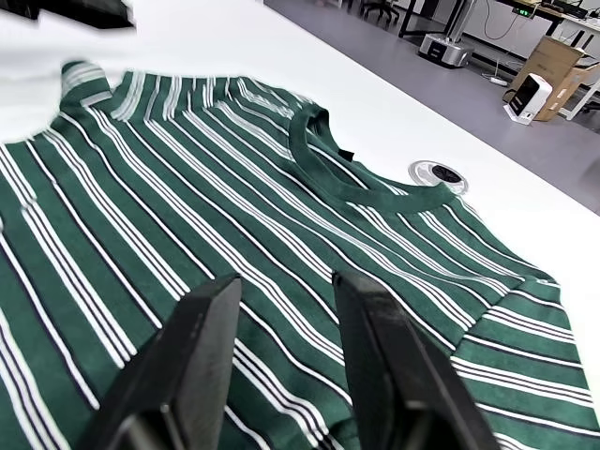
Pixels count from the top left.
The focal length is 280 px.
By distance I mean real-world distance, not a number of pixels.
- How far is it from the point at (217, 150) over to the point at (367, 173)? Round it. Say it as you would aloud.
- thirteen centimetres
- Where in the image can you see the striped cloth?
- (168, 177)
- How much distance separates the camera from the point at (247, 253)? Round it. Say it as you would aloud.
- eighteen centimetres
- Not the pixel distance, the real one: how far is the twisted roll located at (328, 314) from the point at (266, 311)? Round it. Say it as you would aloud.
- not found
